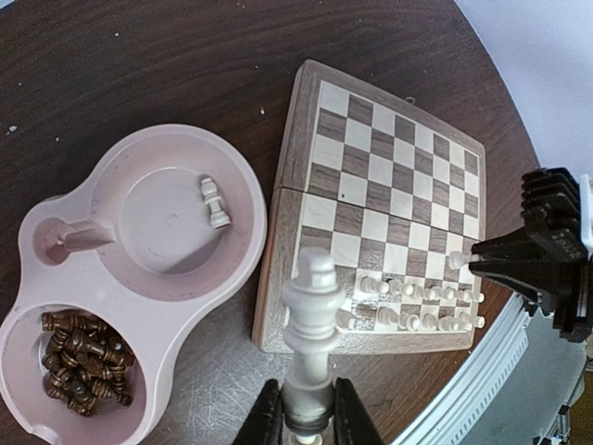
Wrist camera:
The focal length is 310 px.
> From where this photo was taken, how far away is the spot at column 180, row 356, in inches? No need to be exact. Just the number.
10
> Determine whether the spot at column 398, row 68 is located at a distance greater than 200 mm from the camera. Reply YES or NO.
YES
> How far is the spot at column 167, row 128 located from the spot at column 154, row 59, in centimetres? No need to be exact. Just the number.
11
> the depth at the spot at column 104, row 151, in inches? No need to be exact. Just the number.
9
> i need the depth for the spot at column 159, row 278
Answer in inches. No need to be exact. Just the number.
9
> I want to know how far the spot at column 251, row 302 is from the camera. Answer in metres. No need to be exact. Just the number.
0.27
